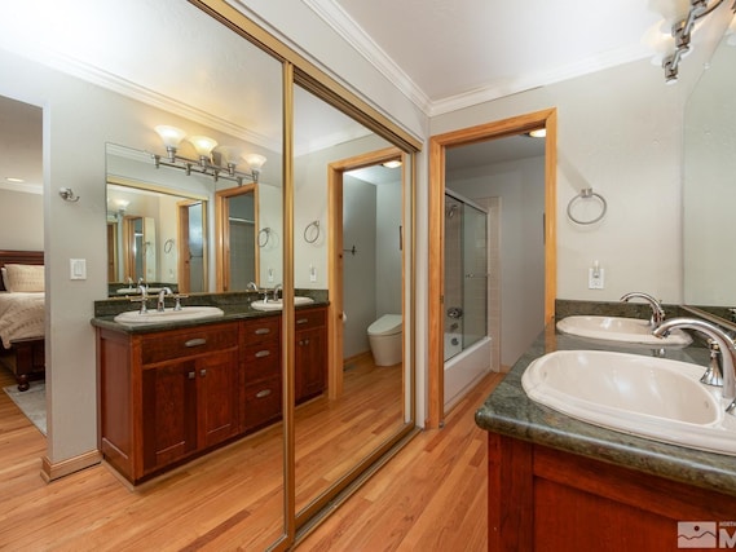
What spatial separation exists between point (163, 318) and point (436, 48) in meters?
2.16

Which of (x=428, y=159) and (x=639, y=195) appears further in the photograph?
(x=428, y=159)

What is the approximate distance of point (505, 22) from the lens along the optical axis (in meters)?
1.58

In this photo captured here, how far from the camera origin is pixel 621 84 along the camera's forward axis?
176 centimetres

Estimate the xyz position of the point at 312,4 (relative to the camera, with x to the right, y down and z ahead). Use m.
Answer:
(-0.25, -1.22, 1.40)

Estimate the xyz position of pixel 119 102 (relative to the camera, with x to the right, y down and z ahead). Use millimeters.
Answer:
(-1301, -909, 1653)

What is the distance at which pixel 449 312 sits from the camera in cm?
296

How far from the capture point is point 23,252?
1.74m

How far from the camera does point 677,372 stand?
0.88 metres

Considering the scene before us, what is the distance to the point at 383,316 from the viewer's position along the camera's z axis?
3.60 metres

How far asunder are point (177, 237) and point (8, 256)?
0.82m

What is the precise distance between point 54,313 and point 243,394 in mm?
1041

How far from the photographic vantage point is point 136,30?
1.34m

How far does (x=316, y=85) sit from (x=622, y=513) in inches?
69.7

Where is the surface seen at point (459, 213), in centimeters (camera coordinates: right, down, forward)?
(93, -63, 317)

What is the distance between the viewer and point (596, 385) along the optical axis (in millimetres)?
985

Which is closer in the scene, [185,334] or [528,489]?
[528,489]

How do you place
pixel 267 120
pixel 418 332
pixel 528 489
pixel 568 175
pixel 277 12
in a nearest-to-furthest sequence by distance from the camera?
pixel 528 489, pixel 277 12, pixel 267 120, pixel 568 175, pixel 418 332

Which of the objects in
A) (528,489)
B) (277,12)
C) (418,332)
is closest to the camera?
(528,489)

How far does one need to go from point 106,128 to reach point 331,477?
226cm

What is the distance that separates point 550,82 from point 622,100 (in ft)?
1.36

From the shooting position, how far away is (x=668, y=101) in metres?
1.63
